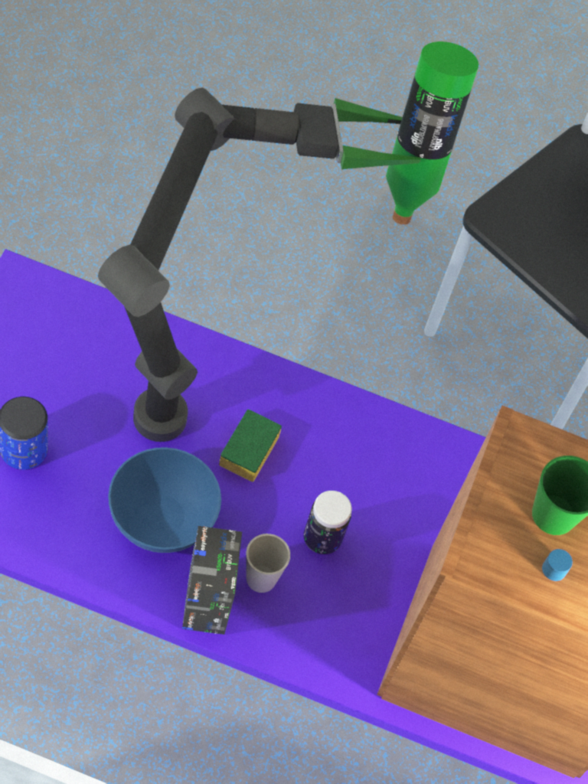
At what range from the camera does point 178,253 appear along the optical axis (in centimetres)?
392.5

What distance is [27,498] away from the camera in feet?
8.408

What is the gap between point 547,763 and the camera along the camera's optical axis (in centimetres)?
244.5

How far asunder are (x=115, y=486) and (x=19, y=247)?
4.814 ft

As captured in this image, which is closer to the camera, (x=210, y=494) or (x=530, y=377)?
(x=210, y=494)

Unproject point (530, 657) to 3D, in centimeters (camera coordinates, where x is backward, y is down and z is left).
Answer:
(-217.6, 34.7, -30.9)

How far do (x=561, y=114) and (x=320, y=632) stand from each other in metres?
2.176

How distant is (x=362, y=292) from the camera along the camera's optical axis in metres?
3.940

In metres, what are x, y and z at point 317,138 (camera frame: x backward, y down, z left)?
(-2.508, -0.383, -0.035)

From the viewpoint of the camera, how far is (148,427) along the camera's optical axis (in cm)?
261.1

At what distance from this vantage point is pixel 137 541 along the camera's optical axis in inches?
97.49

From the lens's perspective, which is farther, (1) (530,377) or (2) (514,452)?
(1) (530,377)

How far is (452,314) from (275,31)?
93.4 cm

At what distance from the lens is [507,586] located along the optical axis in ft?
6.848

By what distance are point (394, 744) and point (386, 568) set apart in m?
0.937

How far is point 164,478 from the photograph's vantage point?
2591 mm

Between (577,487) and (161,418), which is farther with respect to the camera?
(161,418)

